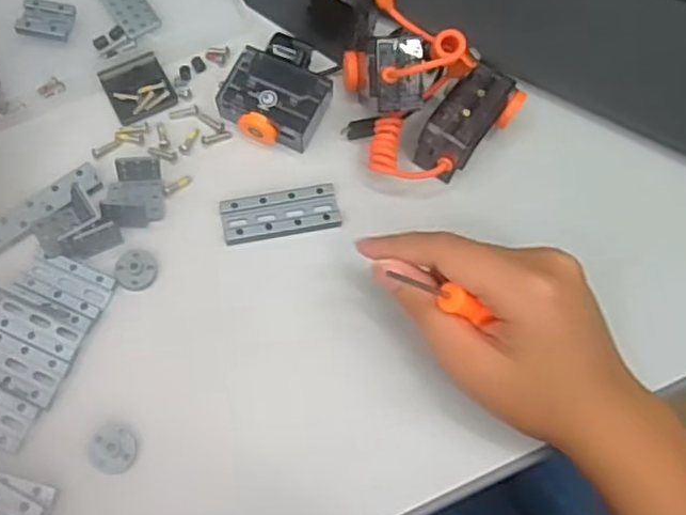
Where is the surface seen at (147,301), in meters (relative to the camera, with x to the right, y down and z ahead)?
(-0.103, 0.022, 0.349)

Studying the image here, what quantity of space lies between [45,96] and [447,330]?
26.3 cm

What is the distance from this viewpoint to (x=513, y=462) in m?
0.345

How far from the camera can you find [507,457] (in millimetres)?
345

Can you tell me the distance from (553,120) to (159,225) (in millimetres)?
240

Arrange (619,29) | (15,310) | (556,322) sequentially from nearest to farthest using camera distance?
(556,322) < (15,310) < (619,29)

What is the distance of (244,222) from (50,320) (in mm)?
113

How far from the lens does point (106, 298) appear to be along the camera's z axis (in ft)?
1.131

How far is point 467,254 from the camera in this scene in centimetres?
30.5

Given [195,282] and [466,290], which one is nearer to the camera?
[466,290]

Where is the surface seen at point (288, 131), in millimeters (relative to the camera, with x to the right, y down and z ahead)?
(-32, -71, 375)

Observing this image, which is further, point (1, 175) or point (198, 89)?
point (198, 89)

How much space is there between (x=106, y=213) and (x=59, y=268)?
3.8 centimetres

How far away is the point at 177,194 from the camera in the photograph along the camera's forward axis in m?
0.373

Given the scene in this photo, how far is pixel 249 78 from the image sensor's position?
380 millimetres

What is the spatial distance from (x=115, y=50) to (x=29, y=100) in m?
0.061

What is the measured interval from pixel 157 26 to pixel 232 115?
0.087 meters

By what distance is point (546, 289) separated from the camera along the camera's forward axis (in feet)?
0.956

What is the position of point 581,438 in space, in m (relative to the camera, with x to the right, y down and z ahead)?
(0.095, 0.072, 0.310)

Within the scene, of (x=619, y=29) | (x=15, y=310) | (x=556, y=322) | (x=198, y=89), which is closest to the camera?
(x=556, y=322)

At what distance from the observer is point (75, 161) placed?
14.58 inches

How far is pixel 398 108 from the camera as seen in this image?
362mm

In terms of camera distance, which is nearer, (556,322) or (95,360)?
(556,322)
